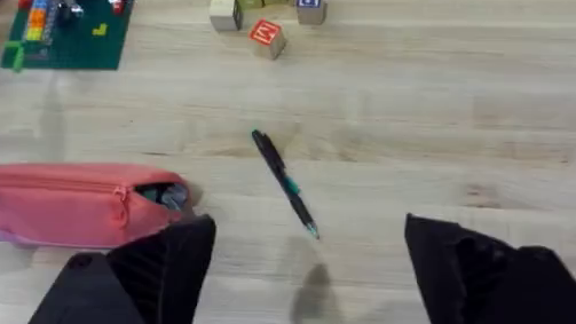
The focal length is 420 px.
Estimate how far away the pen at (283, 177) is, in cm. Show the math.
Actual size ≈ 14.3 cm
Edges: (256, 130), (319, 238)
Size in the image = √((319 - 256)² + (238 - 130)²) = 125 px
Distance = focal length × actual size / size in the image = 420 × 14.3 / 125 = 48.0 cm
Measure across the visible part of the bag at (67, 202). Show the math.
Actual size ≈ 8.6 cm
Edges: (67, 164), (67, 245)
Size in the image = 245 - 164 = 81 px
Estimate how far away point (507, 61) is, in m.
0.487
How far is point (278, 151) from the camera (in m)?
0.480
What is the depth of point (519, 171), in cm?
44.8
